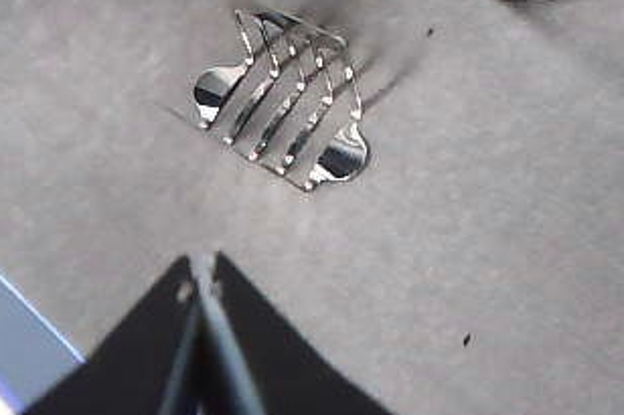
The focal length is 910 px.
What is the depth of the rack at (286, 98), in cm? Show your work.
Real size ~ 8.3 cm
Edges: (259, 162), (332, 33)
Size in pixels = sqrt((332 - 259)**2 + (162 - 33)**2) = 148 px
Depth = focal length * real size / size in pixels = 910 * 8.3 / 148 = 51.0 cm
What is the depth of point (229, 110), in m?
0.513
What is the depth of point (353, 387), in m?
0.090
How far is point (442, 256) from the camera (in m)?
0.436
